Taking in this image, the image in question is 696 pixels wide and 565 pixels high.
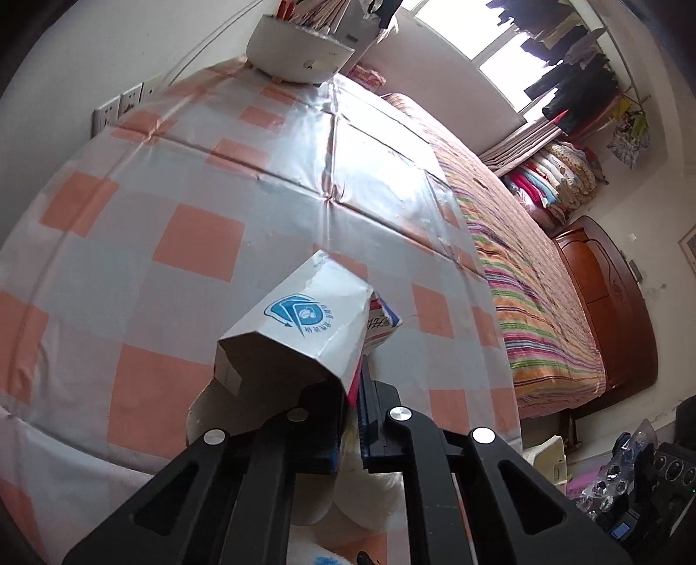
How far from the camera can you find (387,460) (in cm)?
6.4

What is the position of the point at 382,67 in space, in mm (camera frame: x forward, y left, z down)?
(1706, -302, -2017)

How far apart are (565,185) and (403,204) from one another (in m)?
2.58

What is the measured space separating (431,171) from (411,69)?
2.15 m

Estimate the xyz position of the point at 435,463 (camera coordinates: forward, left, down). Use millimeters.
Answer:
(55, -22, 42)

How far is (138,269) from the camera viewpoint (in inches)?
4.92

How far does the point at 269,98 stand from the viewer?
31.1cm

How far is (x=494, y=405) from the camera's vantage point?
257mm

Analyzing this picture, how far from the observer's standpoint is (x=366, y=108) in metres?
0.53

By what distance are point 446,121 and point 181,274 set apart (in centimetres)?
284.5

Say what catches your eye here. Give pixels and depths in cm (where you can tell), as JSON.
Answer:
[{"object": "flattened white carton", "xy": [300, 330]}, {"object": "checked tablecloth", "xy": [183, 243], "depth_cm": 15.1}]

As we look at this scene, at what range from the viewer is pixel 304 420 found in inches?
2.95

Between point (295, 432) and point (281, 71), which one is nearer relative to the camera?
point (295, 432)

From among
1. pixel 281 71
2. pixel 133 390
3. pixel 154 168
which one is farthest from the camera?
pixel 281 71

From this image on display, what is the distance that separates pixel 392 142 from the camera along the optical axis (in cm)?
47.6

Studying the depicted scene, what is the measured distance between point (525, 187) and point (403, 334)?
2.75 metres

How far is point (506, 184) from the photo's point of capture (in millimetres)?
2269

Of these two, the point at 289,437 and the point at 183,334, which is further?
the point at 183,334
